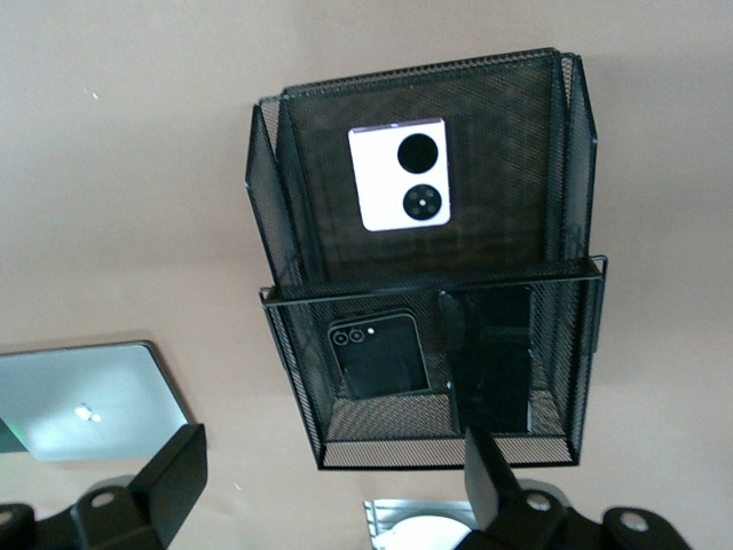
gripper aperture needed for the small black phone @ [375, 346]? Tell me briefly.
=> Something like 7.1 cm.
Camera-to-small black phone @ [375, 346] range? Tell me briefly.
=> The camera is 36.9 cm from the small black phone @ [375, 346].
